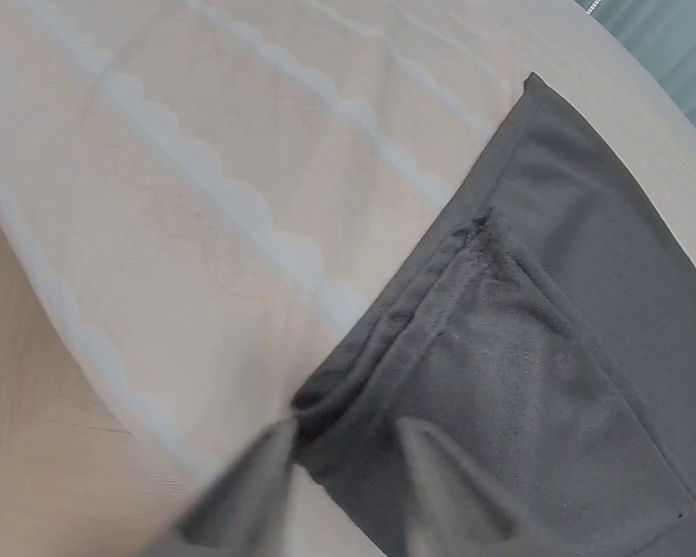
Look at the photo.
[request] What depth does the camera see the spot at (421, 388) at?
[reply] 112 mm, roughly.
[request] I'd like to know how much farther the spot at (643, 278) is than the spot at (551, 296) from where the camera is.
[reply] Estimated 37 mm.
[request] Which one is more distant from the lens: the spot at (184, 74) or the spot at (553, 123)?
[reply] It would be the spot at (553, 123).
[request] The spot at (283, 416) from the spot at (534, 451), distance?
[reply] Straight line: 93 mm.
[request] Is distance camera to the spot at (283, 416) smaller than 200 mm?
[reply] yep
